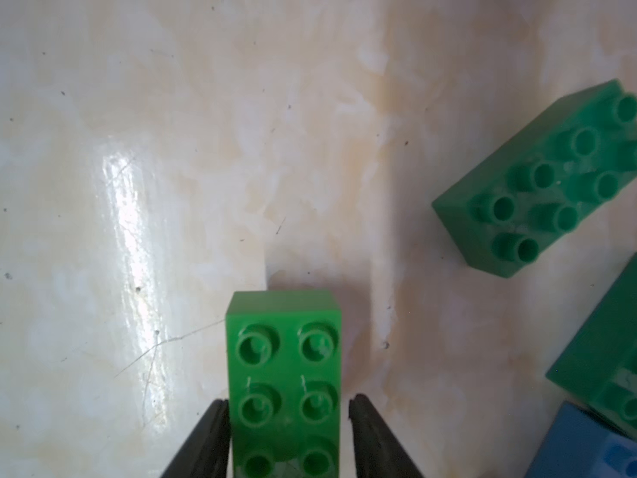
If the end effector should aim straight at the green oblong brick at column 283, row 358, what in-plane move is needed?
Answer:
0.1 inches left, then 1.2 inches up.
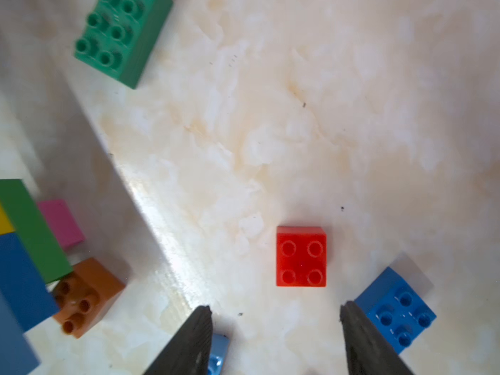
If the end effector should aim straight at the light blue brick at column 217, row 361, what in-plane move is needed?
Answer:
1.5 inches left, then 2.9 inches down.
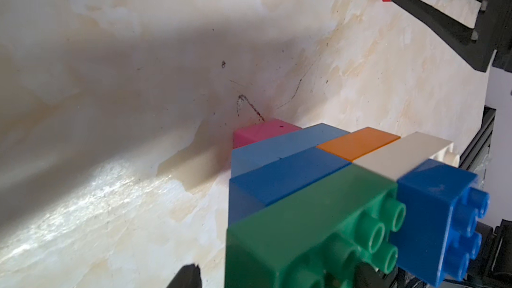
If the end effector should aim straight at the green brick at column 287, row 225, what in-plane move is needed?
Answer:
0.2 inches right, then 0.9 inches up.
